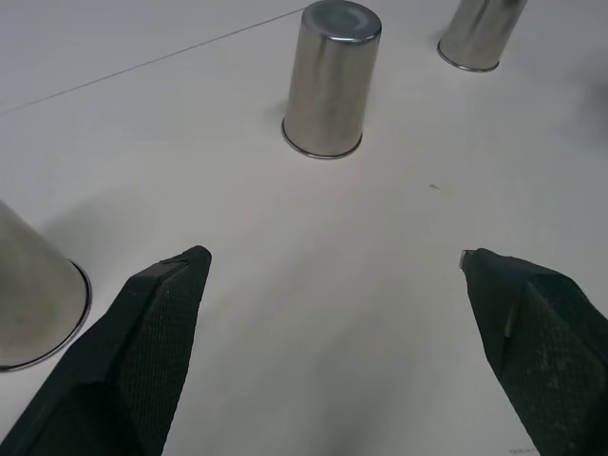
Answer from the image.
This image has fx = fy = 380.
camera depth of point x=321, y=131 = 25cm
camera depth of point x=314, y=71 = 22cm
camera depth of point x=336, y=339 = 17cm
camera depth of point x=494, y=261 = 9cm
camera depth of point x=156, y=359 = 7cm
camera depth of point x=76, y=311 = 18cm
